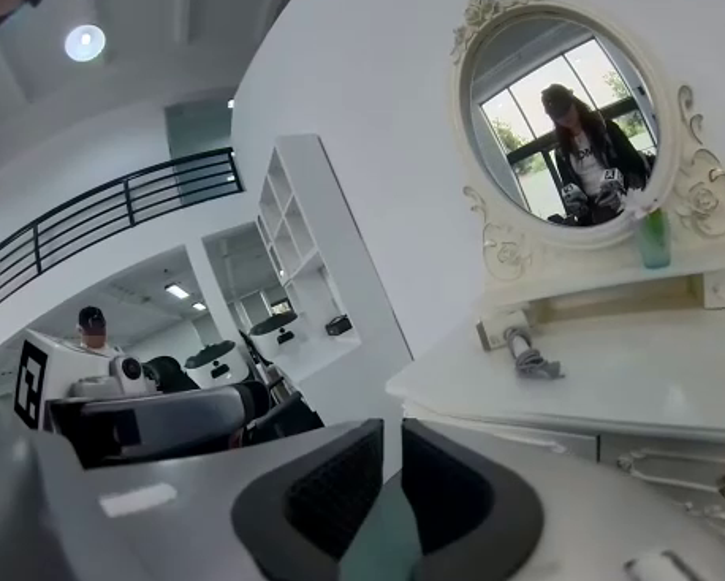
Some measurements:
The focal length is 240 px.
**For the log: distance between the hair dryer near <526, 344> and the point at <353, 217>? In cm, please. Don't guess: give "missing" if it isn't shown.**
101.4

